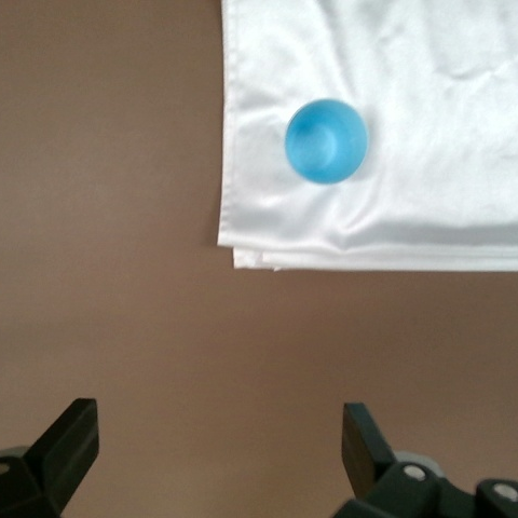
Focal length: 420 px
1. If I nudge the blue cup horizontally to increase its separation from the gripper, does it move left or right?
Right
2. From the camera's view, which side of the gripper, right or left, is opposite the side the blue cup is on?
Left
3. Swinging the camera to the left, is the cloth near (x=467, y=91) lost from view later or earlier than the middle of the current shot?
Earlier
